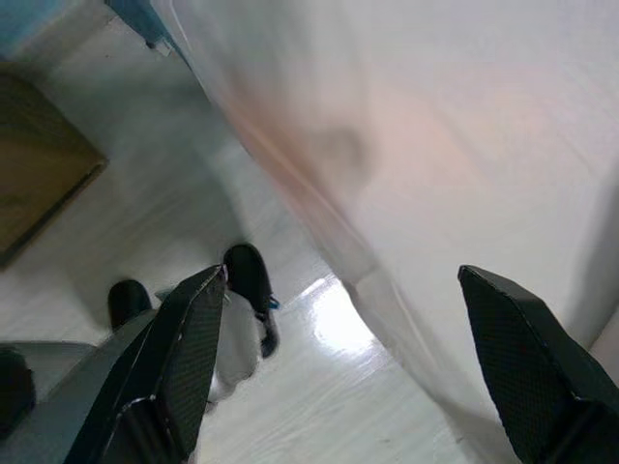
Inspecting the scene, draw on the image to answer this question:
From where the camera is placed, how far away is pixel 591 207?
8.28 inches

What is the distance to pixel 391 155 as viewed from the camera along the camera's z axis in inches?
8.67

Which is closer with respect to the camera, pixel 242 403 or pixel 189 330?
pixel 189 330

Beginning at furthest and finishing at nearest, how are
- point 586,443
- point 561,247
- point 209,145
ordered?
point 209,145 → point 561,247 → point 586,443

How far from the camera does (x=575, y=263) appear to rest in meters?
0.21

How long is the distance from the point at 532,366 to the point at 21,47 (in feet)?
2.40

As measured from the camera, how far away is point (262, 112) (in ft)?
0.79

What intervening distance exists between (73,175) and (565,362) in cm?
67.8

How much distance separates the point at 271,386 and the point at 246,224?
27.2cm

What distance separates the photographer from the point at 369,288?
0.25 m

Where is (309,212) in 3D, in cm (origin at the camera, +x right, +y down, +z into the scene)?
(0.0, -0.9, 25.9)

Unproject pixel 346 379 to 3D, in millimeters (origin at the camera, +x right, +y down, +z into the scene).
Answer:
(63, 256, 652)

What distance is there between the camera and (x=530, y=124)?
215 mm

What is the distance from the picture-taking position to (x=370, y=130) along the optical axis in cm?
22.2

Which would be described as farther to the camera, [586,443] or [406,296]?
[406,296]

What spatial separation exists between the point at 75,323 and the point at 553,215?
27.12 inches

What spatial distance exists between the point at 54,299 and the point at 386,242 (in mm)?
630

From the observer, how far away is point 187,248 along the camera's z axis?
64.4 centimetres

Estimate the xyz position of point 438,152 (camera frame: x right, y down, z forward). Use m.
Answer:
(0.072, -0.041, 0.218)

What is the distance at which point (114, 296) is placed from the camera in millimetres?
637

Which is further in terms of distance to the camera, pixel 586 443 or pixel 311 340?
pixel 311 340

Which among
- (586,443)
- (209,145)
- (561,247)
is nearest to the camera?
(586,443)

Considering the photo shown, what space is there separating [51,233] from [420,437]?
699 millimetres
